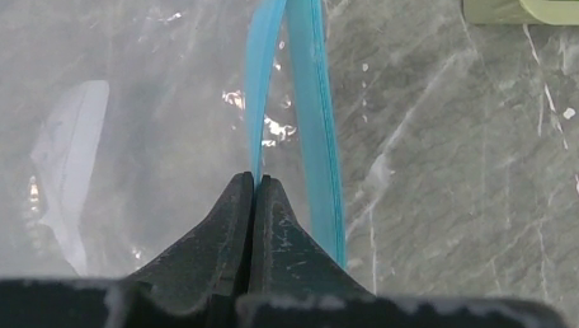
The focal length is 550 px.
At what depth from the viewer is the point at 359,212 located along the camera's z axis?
32.2 centimetres

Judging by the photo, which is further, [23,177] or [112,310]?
[23,177]

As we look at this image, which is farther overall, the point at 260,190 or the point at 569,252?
the point at 569,252

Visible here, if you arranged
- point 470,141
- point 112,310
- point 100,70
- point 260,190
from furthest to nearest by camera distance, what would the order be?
point 470,141 → point 100,70 → point 260,190 → point 112,310

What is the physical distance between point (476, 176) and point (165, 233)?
0.605 feet

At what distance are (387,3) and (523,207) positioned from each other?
0.146 m

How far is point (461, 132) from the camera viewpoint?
1.064ft

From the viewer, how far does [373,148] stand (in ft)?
1.051

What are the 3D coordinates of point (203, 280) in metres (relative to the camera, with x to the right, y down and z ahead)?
(-0.012, 0.017, 0.080)

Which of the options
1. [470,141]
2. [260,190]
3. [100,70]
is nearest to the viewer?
[260,190]

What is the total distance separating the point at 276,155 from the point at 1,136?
15.4 cm

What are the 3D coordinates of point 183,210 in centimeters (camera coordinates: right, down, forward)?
(-6.0, 2.6, 31.4)

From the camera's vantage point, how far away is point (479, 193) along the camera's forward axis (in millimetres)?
328

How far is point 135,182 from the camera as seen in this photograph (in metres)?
0.310

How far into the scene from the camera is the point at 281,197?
0.125 meters

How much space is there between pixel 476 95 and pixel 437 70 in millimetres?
28

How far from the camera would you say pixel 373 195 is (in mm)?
322

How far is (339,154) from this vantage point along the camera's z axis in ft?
1.047

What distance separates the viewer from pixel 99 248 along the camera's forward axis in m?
0.311

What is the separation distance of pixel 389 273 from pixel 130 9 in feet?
0.698

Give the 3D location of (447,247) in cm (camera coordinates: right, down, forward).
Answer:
(9.3, 4.8, 32.8)

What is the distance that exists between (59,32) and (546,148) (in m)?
0.292
